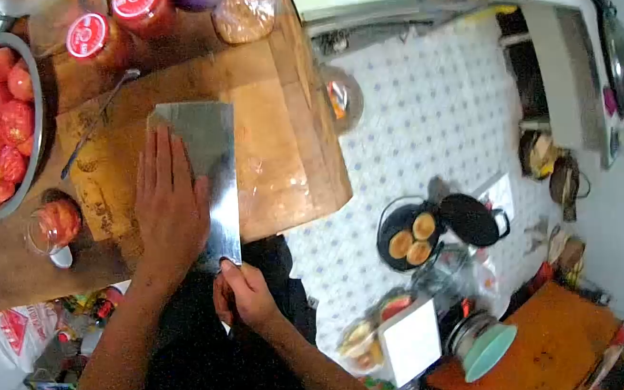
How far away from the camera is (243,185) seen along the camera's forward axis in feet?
1.496

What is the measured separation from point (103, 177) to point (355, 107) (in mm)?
862

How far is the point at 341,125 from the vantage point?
3.388 feet

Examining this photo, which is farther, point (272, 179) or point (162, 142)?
point (272, 179)

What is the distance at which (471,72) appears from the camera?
4.174 feet

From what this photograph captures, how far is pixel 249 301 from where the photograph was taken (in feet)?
1.179

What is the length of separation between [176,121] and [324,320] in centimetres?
130.1

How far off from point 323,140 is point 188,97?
0.774ft

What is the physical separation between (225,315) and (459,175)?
1341mm

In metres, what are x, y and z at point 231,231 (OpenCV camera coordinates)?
(-0.101, 0.047, 0.360)

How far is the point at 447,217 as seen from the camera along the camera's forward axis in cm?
134.2

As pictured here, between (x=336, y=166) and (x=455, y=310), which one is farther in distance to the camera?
(x=455, y=310)

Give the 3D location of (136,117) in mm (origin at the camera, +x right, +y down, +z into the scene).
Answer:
(-278, -121, 397)

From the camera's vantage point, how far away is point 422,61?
1217 mm

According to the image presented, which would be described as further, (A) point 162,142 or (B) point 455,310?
(B) point 455,310

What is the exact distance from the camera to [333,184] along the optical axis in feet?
1.697

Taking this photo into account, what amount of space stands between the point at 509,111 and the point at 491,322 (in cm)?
115.2

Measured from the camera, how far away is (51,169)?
0.372 m

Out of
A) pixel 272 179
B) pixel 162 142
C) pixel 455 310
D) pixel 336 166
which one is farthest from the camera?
pixel 455 310

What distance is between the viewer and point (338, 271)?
4.328 ft

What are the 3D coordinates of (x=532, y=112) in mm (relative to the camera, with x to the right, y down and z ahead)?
(1387, -475, 1392)

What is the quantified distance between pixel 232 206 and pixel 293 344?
0.691 feet

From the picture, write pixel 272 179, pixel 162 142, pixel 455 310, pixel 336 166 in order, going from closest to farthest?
pixel 162 142, pixel 272 179, pixel 336 166, pixel 455 310
